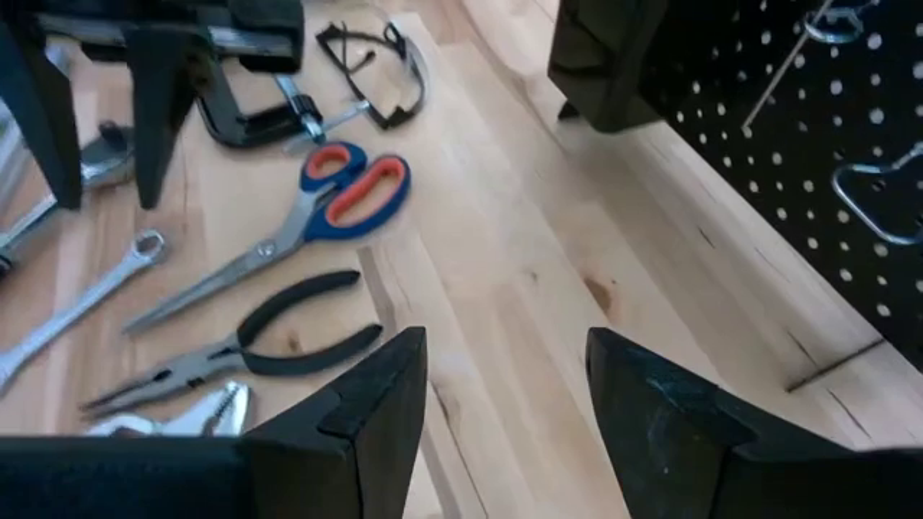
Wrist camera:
Along the approach vector, what's the offset from the TCP to the peg board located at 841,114?
[A] 6 inches [B] 11 inches [C] 21 inches
=> [A]
Do I correct left or right to get aligned with the peg board?
[A] left [B] right
=> [B]
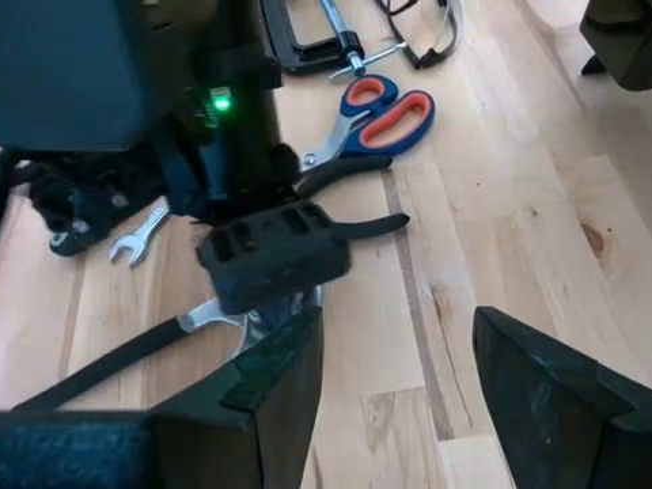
Along the approach vector, what's the offset from the TCP to the silver wrench located at 132,242?
[A] 8 inches [B] 5 inches
=> [A]
Do I correct left or right to get aligned with the silver wrench located at 132,242?
[A] left [B] right
=> [A]
